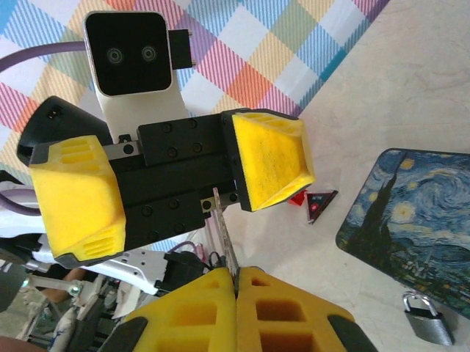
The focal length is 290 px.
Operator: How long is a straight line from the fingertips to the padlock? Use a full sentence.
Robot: The Euclidean distance from the gripper fingertips to the padlock is 26.0 cm.
